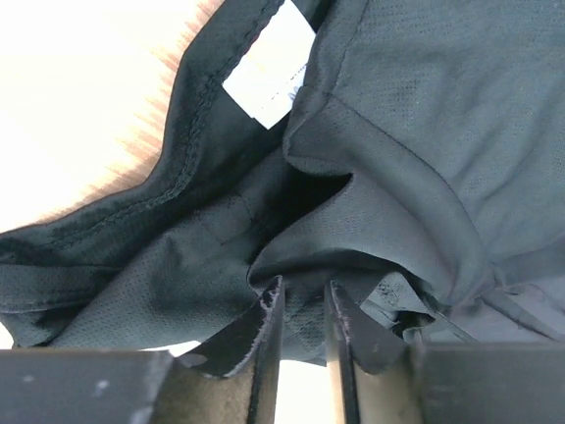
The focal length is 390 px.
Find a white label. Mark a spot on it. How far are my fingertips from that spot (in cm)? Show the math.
Where the fingertips would meet: at (306, 285), depth ≈ 14.9 cm
White label: at (265, 82), depth ≈ 11.6 cm
Forward = object depth - fingertip depth = 11.6 - 14.9 = -3.3 cm
Right of the fingertips ≈ -1.2 cm
Down from the fingertips ≈ -6.5 cm
Distance = √(forward² + right² + down²) = √((-3.3)² + (-1.2)² + (-6.5)²) = 7.4 cm
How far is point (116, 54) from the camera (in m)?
0.097
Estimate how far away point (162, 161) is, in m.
0.111
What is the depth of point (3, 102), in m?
0.095
